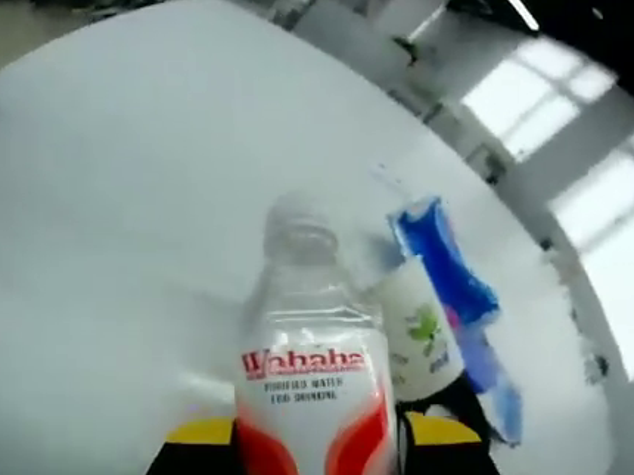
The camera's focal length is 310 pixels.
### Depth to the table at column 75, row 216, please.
0.149 m

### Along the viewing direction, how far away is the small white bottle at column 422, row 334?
0.190 m

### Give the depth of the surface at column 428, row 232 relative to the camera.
0.300 m

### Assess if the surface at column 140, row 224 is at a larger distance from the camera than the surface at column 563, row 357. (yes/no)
no

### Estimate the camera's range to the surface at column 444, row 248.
0.291 m

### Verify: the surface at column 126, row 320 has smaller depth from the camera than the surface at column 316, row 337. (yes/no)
no

